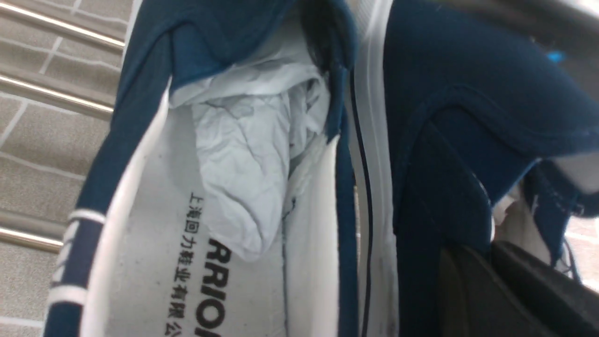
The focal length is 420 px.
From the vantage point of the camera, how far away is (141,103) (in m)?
0.113

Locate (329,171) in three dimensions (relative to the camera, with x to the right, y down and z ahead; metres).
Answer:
(0.006, -0.001, 0.121)

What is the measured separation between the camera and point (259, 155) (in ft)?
0.474

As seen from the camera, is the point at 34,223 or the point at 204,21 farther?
the point at 34,223

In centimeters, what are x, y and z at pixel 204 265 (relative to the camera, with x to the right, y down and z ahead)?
(-3.3, 2.8, 13.4)

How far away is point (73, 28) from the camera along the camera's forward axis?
26.7cm

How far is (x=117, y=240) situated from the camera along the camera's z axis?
0.094 metres

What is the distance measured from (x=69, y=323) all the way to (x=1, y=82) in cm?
21.3

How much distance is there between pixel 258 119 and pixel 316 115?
0.021 metres

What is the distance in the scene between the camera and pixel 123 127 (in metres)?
0.108

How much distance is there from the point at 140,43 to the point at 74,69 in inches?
5.36

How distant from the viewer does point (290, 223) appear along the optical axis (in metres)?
0.151

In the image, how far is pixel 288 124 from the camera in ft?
0.491

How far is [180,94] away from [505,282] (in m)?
0.114

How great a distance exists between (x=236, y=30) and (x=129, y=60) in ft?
0.142

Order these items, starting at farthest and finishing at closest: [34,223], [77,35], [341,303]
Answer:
[77,35] → [34,223] → [341,303]

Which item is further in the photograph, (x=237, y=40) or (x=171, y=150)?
(x=171, y=150)

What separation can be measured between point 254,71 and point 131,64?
4.0cm

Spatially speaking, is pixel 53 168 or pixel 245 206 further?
pixel 53 168

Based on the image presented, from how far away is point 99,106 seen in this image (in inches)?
9.72

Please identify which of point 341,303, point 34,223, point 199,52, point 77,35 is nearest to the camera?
point 341,303

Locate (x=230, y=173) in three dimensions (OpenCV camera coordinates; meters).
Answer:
(-0.026, -0.001, 0.142)

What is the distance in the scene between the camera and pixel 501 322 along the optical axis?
3.14 inches
